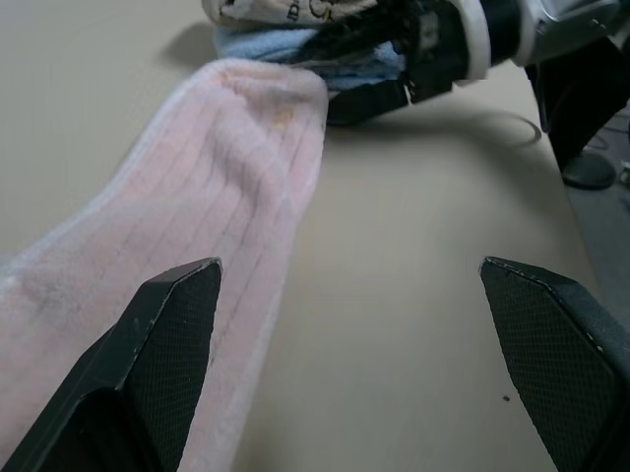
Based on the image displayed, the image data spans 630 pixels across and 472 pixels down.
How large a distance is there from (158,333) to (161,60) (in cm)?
33.3

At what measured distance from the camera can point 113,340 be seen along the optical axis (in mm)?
62

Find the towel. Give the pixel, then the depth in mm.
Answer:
(197, 216), 190 mm

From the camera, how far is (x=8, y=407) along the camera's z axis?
0.413 ft

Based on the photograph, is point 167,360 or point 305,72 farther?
point 305,72

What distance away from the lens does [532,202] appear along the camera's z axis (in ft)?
0.806

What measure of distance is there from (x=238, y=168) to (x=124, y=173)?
6.2 cm

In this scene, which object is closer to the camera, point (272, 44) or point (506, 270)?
point (506, 270)

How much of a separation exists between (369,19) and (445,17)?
56mm

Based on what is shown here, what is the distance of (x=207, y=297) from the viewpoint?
9.1 centimetres

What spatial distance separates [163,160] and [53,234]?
2.77 inches

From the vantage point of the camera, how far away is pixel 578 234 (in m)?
0.229

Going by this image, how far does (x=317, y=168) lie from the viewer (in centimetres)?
23.3

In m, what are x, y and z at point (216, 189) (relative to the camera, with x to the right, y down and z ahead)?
(-0.053, -0.026, 0.208)

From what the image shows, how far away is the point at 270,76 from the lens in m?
0.277

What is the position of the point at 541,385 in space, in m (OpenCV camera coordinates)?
(0.045, 0.029, 0.075)

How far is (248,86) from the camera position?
26.9 centimetres

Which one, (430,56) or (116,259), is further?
(430,56)
